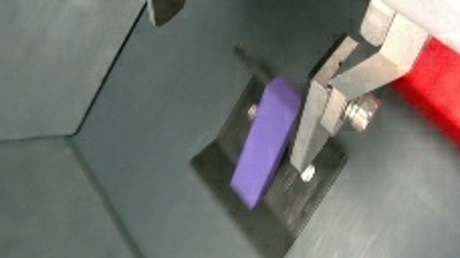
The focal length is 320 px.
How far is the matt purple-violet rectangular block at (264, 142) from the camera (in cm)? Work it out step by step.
Actual size ≈ 3.4 cm
Edges: (249, 137), (285, 151)
Size in pixels = √((285 − 249)² + (151 − 137)²) = 39 px
Depth = focal length × actual size / size in pixels = 320 × 3.4 / 39 = 27.9 cm
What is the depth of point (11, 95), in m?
0.421
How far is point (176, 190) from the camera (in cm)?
38.6
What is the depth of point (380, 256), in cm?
29.5
